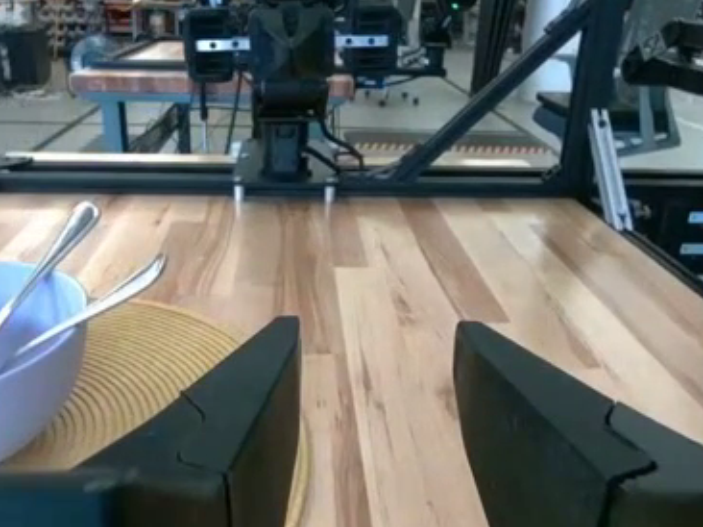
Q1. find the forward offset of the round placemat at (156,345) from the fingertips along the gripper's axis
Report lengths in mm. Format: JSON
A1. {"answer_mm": 299}

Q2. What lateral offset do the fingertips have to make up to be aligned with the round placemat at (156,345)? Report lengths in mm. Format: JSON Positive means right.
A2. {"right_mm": -138}

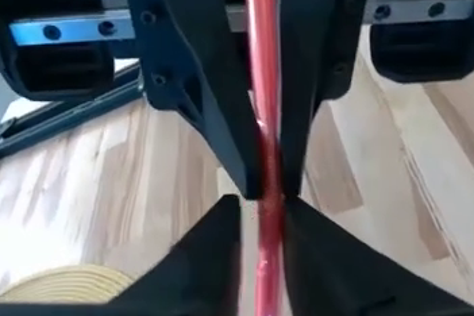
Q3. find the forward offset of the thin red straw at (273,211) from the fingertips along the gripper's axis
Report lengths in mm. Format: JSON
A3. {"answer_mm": 5}

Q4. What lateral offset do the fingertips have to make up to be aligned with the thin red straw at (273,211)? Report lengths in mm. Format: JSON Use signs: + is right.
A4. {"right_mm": 2}

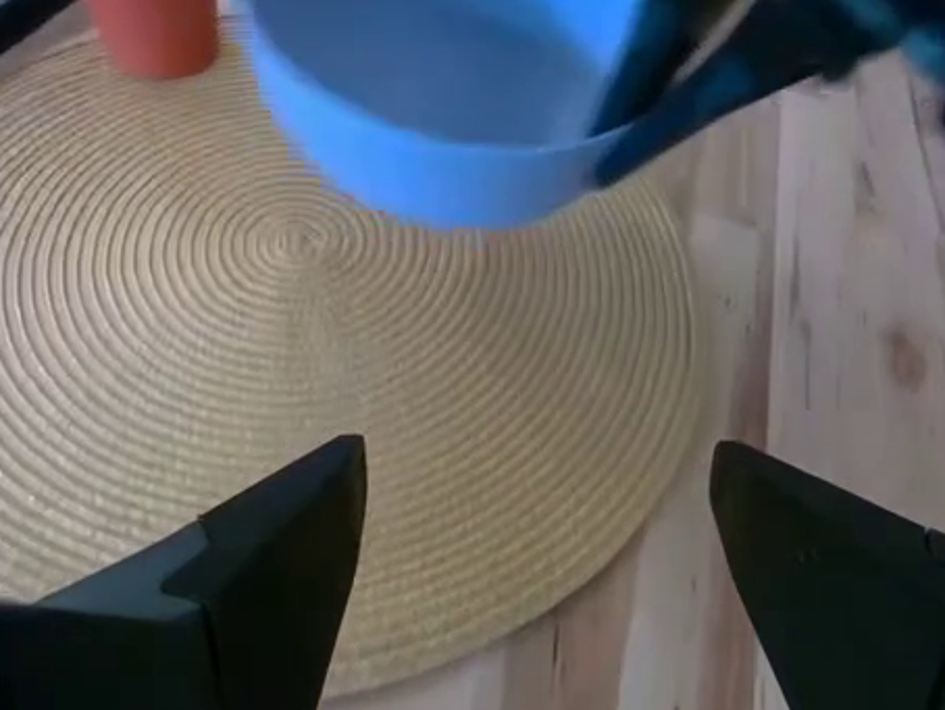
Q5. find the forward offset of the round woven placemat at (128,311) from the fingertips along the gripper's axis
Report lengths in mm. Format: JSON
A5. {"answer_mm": 165}

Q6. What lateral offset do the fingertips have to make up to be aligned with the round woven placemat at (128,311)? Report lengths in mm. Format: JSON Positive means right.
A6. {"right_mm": -158}

